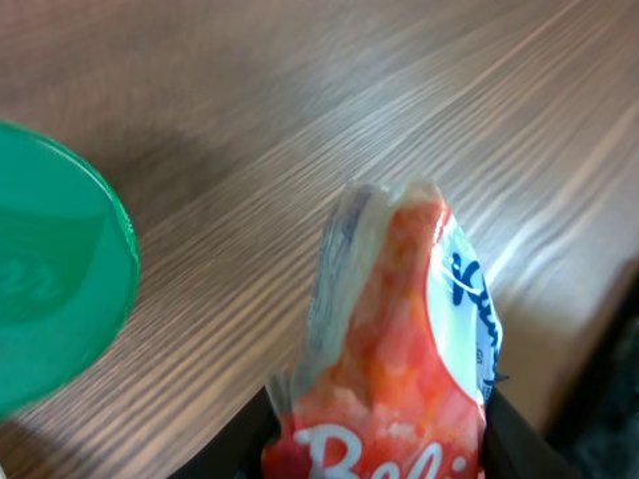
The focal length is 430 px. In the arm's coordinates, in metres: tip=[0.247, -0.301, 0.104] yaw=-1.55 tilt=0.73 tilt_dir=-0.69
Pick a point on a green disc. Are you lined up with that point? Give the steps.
Green disc: pixel (47, 257)
Where the gripper would land if lowered straight down: (375, 392)
Offset right in the picture ≈ -0.064 m
Offset up in the picture ≈ 0.029 m
Picture right, in the arm's axes = (cos(yaw), sin(yaw)) = (cos(-1.55), sin(-1.55)) = (0.021, -1.000)
Picture up, in the arm's axes = (-sin(yaw), cos(yaw)) = (1.000, 0.021)
Move = offset right × picture right + offset up × picture up = -0.064 × (0.021, -1.000) + 0.029 × (1.000, 0.021) = (0.028, 0.065) m
New position = tip + move = (0.247, -0.301) + (0.028, 0.065) = (0.275, -0.236) m
Distance to move = √(0.028² + 0.065²) = 0.071 m
Lined up (within 0.02 m)? 0.071 ≥ 0.02, so no
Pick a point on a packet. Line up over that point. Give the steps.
Packet: pixel (381, 397)
Where the gripper would land if lowered straight down: (375, 392)
Offset right in the picture ≈ -0.014 m
Offset up in the picture ≈ 0.007 m
Picture right, in the arm's axes = (cos(yaw), sin(yaw)) = (cos(-1.55), sin(-1.55)) = (0.021, -1.000)
Picture up, in the arm's axes = (-sin(yaw), cos(yaw)) = (1.000, 0.021)
Move = offset right × picture right + offset up × picture up = -0.014 × (0.021, -1.000) + 0.007 × (1.000, 0.021) = (0.007, 0.014) m
New position = tip + move = (0.247, -0.301) + (0.007, 0.014) = (0.254, -0.287) m
Distance to move = √(0.007² + 0.014²) = 0.016 m
Lined up to begin with (within 0.02 m)? 0.016 < 0.02, so yes
